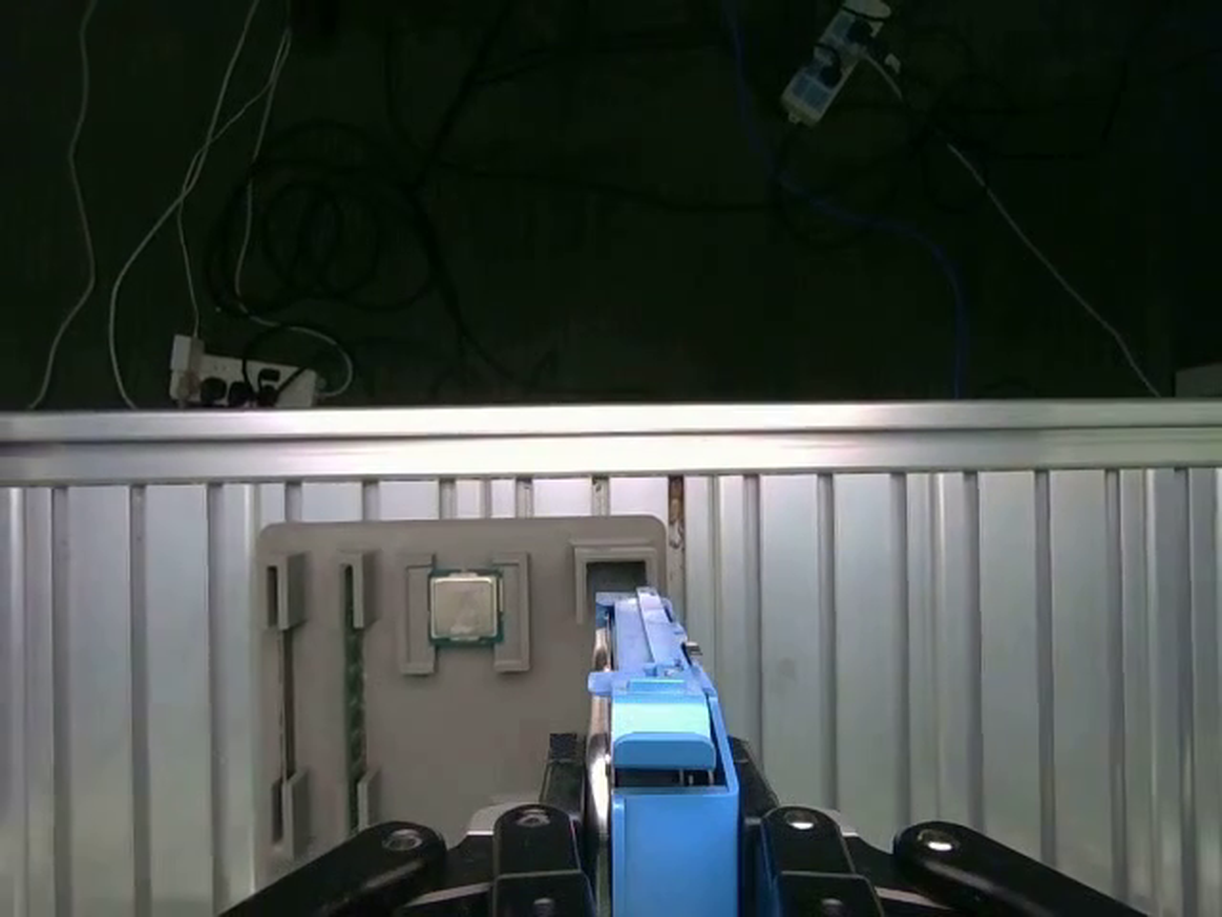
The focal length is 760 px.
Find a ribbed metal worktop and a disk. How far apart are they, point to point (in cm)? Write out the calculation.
Ribbed metal worktop: pixel (955, 669), depth: about 40.3 cm
Disk: pixel (648, 640), depth: about 18.2 cm
Gap in the image plane: about 18.8 cm
Depth gap = 40.3 - 18.2 = 22.1 cm
Total distance = sqrt(gap in the image plane^2 + depth gap^2) = sqrt(18.8^2 + 22.1^2) = 29.0 cm
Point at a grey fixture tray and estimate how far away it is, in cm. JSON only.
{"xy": [480, 767], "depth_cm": 38.5}
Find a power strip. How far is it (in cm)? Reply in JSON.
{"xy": [239, 383], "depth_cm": 118.8}
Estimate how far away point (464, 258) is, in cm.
122.1
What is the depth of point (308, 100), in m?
1.216
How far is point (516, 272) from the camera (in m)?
1.224
